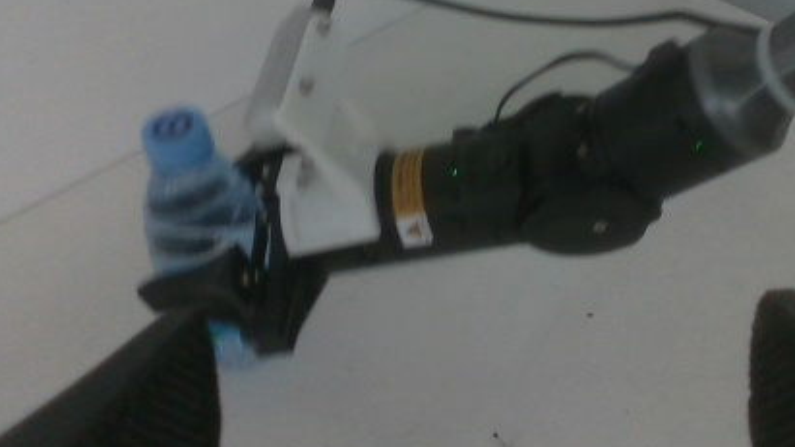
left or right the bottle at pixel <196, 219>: Left
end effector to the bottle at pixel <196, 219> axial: 284 mm
